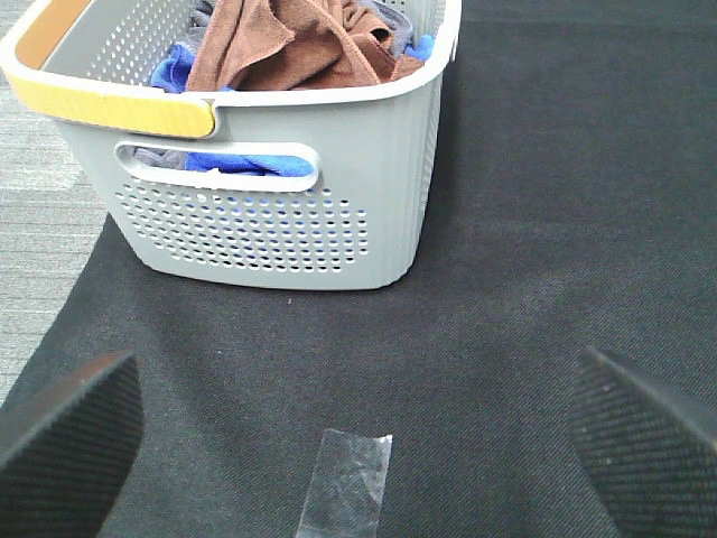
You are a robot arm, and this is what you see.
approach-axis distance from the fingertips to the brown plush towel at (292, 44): 38.1 cm
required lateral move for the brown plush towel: Left
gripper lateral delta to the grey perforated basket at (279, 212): 4.6 cm to the left
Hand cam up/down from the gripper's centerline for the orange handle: Up
